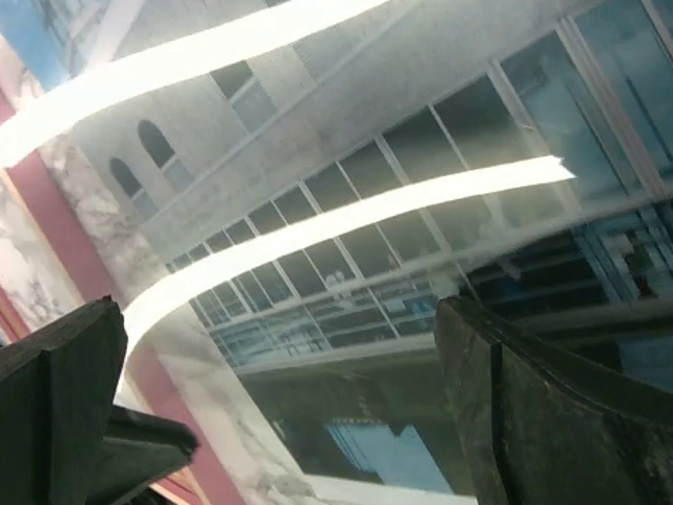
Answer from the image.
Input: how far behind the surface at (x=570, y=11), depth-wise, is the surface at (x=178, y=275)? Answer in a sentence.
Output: Measured from the camera, the surface at (x=178, y=275) sits behind the surface at (x=570, y=11) by 6.3 inches.
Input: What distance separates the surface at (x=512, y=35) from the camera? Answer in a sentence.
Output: The image puts the surface at (x=512, y=35) at a depth of 4.2 inches.
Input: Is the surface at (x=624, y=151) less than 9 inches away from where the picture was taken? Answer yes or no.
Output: yes
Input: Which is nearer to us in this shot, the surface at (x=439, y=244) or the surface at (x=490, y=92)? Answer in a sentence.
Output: Out of the surface at (x=439, y=244) and the surface at (x=490, y=92), closest to the camera is the surface at (x=490, y=92).
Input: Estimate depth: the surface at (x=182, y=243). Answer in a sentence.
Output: From the viewpoint of this photo, the surface at (x=182, y=243) is 9.3 inches away.
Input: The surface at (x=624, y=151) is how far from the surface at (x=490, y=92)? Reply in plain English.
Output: Straight-line distance, the surface at (x=490, y=92) to the surface at (x=624, y=151): 1.1 inches.
